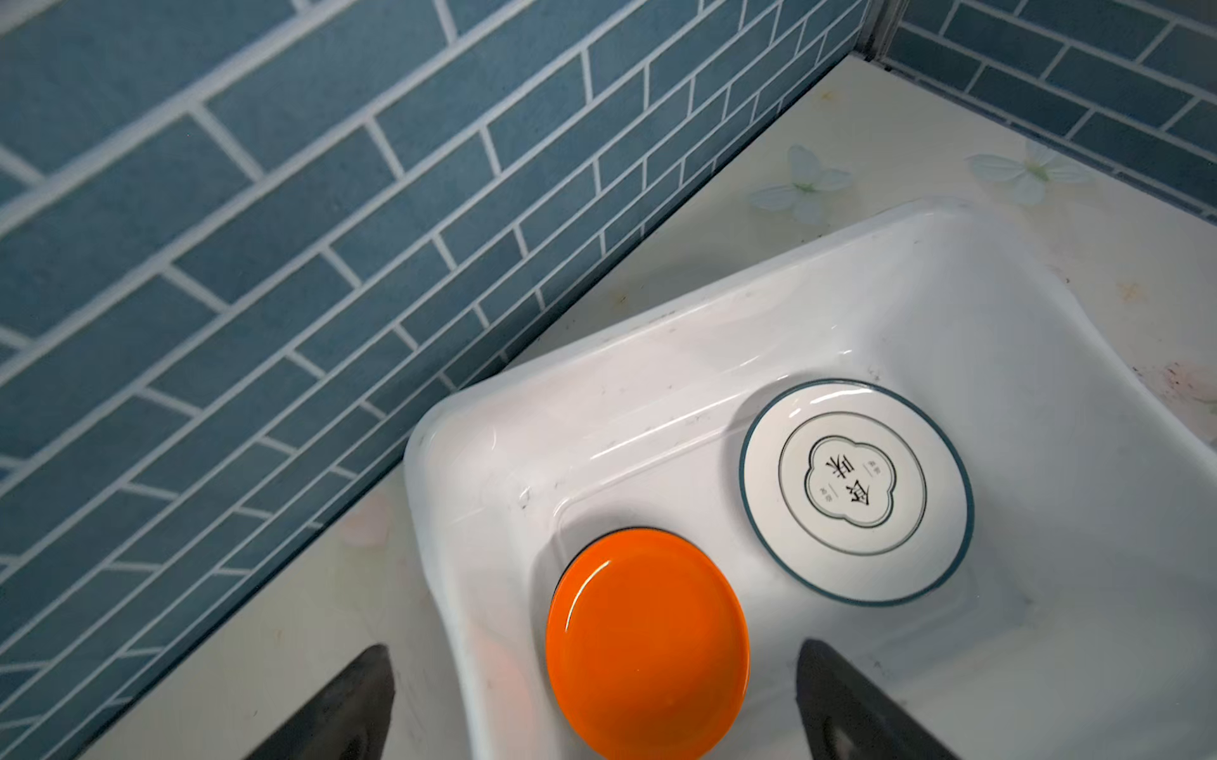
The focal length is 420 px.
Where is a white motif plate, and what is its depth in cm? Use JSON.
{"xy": [856, 489], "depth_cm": 37.2}
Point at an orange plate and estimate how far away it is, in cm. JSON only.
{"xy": [648, 629], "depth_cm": 33.4}
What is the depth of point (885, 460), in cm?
37.8
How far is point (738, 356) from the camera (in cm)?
36.6
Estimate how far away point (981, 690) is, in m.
0.314
